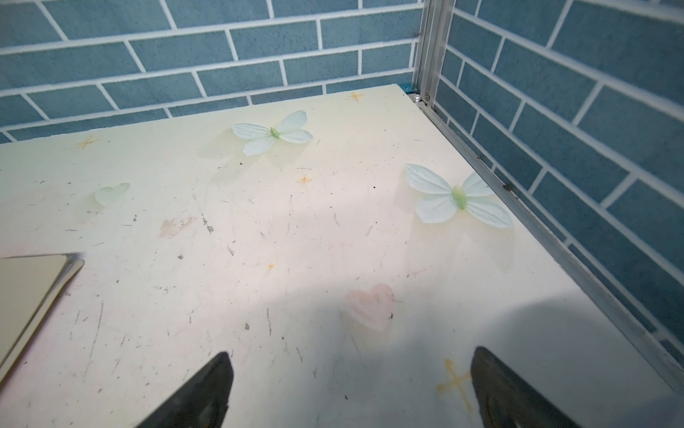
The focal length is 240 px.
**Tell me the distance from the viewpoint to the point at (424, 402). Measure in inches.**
5.5

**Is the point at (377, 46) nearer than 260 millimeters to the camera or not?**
Nope.

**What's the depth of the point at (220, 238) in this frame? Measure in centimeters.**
21.9

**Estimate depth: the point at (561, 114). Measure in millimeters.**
241

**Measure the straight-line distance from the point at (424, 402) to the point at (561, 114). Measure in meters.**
0.282

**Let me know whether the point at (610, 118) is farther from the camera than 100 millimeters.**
Yep.

